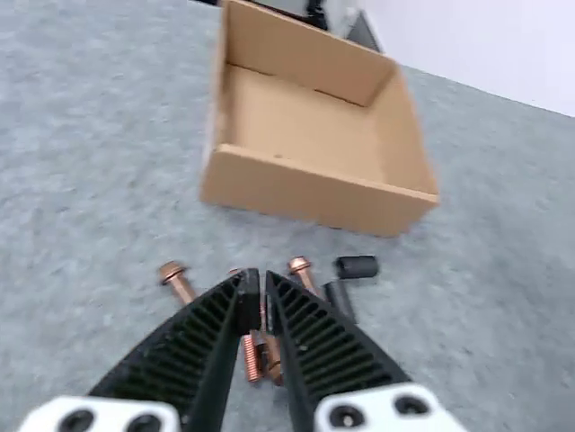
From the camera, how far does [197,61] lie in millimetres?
402

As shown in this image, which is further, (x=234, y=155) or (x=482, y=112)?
(x=482, y=112)

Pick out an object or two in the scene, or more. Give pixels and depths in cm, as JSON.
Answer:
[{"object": "box", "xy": [305, 193], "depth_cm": 30.1}]

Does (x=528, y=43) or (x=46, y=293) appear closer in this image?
(x=46, y=293)

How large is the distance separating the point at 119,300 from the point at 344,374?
0.219 meters

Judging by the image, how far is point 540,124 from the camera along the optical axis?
538 millimetres

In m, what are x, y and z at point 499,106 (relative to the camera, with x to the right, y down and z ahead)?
(0.288, -0.136, 0.534)

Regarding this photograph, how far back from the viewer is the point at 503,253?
0.394 metres

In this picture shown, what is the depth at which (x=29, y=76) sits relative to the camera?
0.334 meters

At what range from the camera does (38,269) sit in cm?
26.5

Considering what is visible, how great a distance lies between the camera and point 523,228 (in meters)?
0.421

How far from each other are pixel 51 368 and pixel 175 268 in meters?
0.090

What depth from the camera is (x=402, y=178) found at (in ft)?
1.172

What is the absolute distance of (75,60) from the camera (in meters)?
0.356

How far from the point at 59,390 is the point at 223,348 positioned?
0.183 metres

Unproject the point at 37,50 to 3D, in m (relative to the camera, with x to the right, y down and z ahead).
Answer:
(-0.206, -0.137, 0.350)

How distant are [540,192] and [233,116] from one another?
0.353 m
